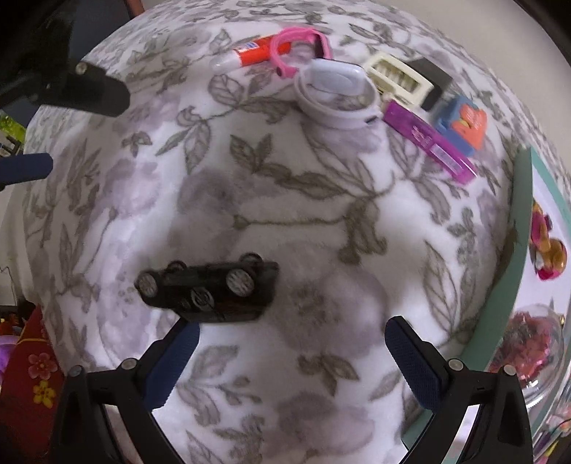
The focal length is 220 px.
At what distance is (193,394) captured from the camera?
10.1cm

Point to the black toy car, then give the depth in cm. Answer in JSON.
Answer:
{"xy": [209, 290], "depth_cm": 9.1}

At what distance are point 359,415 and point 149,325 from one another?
0.141 meters

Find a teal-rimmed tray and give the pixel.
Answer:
(519, 220)

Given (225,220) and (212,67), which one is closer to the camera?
(225,220)

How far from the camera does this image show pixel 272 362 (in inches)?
4.19

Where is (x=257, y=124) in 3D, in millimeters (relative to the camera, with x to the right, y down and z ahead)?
(-19, -74, 141)

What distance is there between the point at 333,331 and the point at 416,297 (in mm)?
54

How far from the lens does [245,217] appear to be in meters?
0.125

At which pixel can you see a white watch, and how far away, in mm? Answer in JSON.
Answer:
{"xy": [337, 92], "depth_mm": 145}

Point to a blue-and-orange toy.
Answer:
(465,125)

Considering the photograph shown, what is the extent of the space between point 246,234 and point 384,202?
84mm

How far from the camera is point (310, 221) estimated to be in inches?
4.88

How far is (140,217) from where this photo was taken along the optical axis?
12.8 cm

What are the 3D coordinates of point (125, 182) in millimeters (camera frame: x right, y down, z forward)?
(-120, -40, 135)

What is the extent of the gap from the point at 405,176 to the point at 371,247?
0.056m

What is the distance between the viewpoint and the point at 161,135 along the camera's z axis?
14.3 centimetres

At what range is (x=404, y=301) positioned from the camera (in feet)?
0.367

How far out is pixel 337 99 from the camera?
14.6cm

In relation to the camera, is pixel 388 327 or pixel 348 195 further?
pixel 348 195
